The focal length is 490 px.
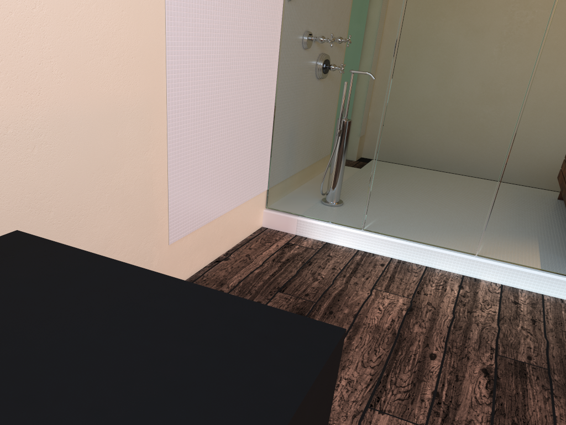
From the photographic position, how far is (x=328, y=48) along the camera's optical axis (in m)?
2.74

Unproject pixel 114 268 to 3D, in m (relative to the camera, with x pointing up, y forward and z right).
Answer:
(-0.07, 1.00, -0.34)

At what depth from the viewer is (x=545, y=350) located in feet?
7.34

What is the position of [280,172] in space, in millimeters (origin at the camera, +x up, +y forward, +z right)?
(378, 3133, -16)

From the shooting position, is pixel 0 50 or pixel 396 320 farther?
pixel 396 320

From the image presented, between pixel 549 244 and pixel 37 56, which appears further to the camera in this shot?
pixel 549 244

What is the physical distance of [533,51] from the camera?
2.35 meters

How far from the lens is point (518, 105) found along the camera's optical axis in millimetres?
2449

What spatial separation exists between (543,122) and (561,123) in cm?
8

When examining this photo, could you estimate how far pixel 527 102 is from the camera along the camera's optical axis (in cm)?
243

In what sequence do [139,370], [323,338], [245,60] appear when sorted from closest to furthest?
[139,370] < [323,338] < [245,60]

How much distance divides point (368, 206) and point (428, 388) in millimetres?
1296

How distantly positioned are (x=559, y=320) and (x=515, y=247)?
17.5 inches

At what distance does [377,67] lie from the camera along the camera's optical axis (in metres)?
2.67

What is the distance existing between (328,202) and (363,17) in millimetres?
1070

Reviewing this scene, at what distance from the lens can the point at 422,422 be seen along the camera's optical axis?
1.77m

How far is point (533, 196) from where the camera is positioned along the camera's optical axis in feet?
8.44

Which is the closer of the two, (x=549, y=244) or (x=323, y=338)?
(x=323, y=338)

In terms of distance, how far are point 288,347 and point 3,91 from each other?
112 centimetres

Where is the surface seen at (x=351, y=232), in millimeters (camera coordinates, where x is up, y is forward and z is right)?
(-4, 3058, 426)

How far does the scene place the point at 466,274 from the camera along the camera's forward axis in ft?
9.39

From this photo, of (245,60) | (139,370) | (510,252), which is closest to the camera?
(139,370)

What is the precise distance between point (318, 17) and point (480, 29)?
0.86 metres
